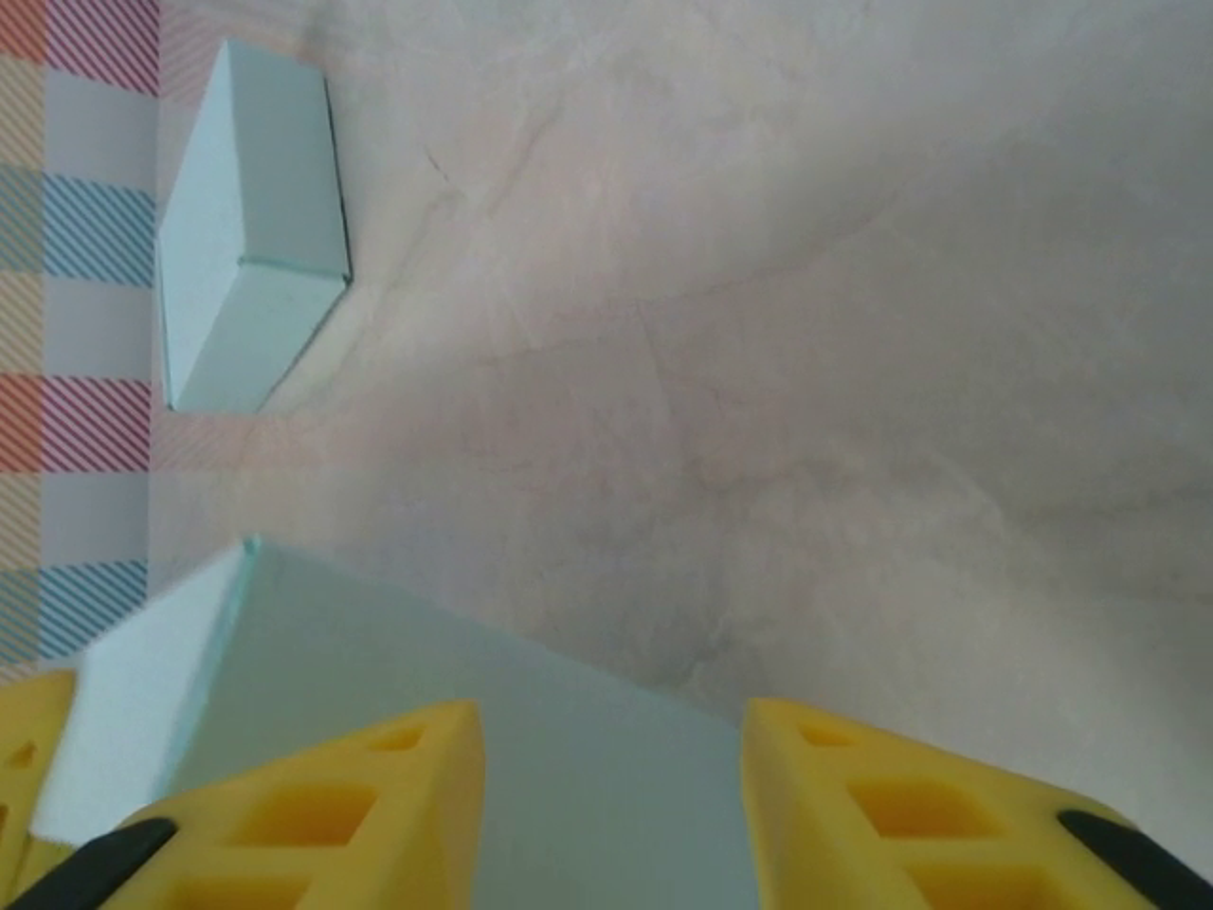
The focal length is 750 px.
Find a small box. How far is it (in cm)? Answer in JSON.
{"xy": [251, 245], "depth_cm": 27.4}
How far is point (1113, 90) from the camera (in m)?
0.10
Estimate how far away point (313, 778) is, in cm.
7.1
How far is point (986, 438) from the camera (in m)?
0.11
